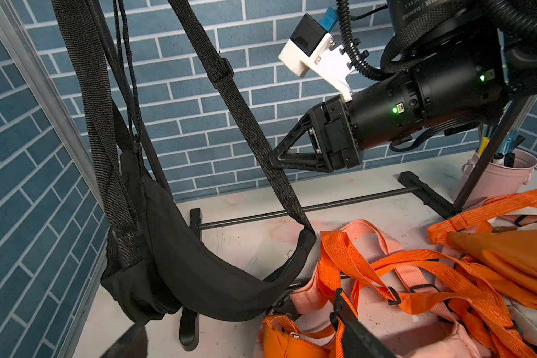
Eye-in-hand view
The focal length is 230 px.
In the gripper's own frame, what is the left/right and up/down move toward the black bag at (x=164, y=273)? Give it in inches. It's 3.6 inches to the left and 4.2 inches down.
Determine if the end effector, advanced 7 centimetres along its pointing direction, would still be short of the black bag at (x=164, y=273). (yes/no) Yes.
